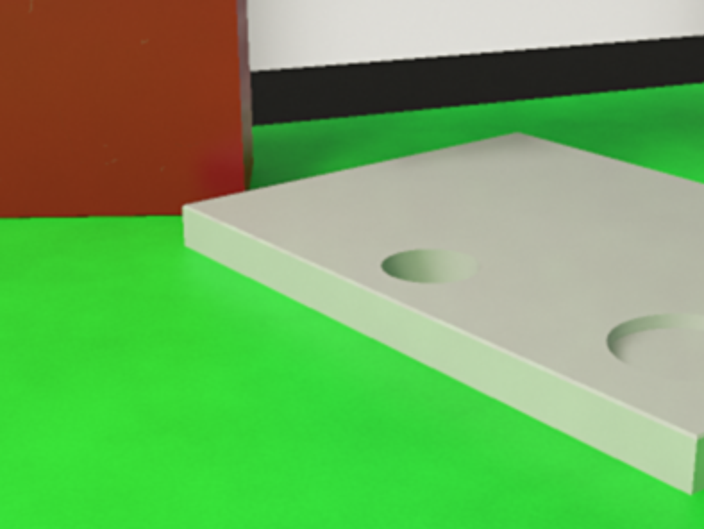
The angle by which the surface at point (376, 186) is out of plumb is 90°.
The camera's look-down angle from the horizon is 20°.
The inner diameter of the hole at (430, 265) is 2 centimetres.
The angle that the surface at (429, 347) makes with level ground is 90°.
